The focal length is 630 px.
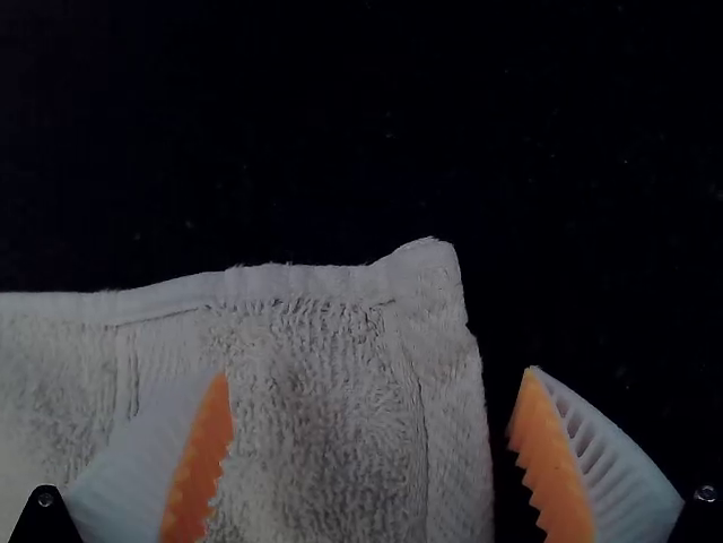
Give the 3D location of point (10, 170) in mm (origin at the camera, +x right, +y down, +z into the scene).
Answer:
(-131, -41, 188)

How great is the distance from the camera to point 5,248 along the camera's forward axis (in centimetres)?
18.2

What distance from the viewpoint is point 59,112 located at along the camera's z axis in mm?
189

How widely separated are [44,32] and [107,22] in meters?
0.04

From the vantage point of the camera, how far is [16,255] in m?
0.18

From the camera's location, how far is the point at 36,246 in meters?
0.18

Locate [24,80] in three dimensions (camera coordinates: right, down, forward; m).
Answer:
(-0.139, -0.081, 0.201)

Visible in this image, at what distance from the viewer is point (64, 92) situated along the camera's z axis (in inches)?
7.51

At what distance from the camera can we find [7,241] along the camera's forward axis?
18.3 centimetres

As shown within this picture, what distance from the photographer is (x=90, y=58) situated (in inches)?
7.51

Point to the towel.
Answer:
(305,396)

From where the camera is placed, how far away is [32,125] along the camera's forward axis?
0.19 meters
